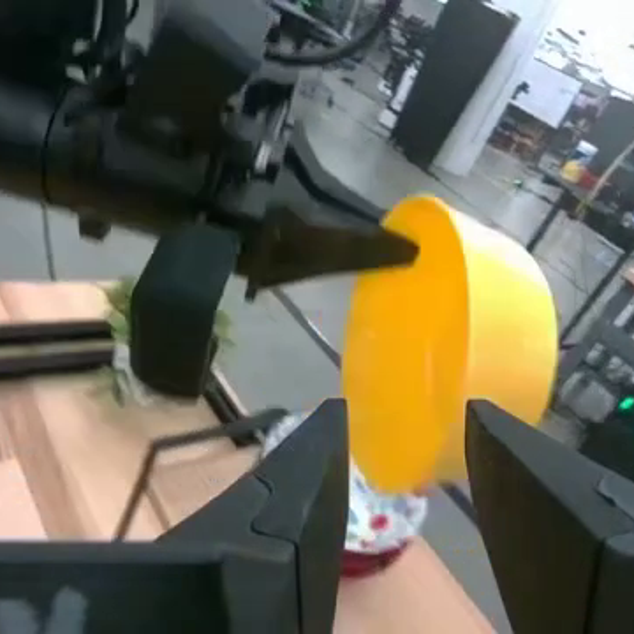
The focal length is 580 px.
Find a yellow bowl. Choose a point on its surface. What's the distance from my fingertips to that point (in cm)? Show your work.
Where the fingertips would meet: pixel (409, 418), depth ≈ 10.9 cm
Yellow bowl: pixel (465, 280), depth ≈ 21.1 cm
Ahead = object depth - fingertip depth = 21.1 - 10.9 = 10.2 cm
Right of the fingertips ≈ 3.1 cm
Down from the fingertips ≈ -3.3 cm
Straight-line distance = √(ahead² + right² + down²) = √(10.2² + 3.1² + (-3.3)²) = 11.2 cm
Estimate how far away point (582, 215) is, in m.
3.182
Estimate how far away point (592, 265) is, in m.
3.341
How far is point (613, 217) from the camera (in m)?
3.067
